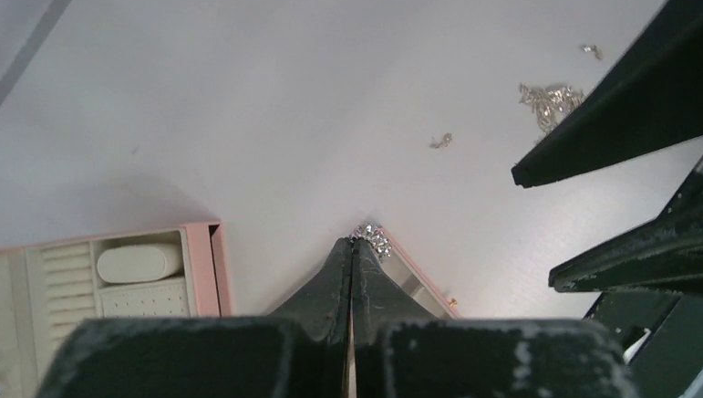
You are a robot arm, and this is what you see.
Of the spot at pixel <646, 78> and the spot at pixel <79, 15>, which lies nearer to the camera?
the spot at pixel <646, 78>
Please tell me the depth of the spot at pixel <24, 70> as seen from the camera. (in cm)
roughly 48.6 centimeters
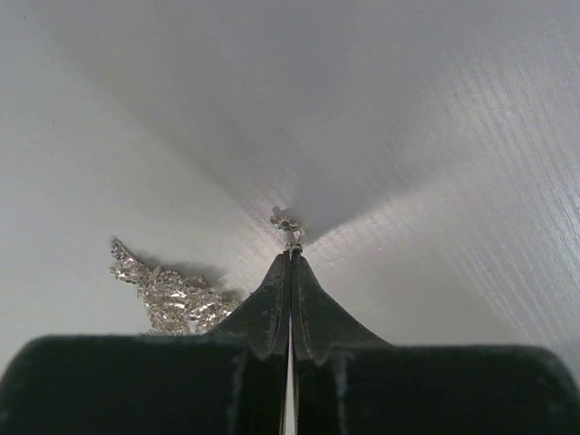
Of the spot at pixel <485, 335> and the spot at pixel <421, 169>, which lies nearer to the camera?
the spot at pixel <421, 169>
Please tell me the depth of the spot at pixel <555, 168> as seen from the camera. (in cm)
roughly 12.2 centimeters
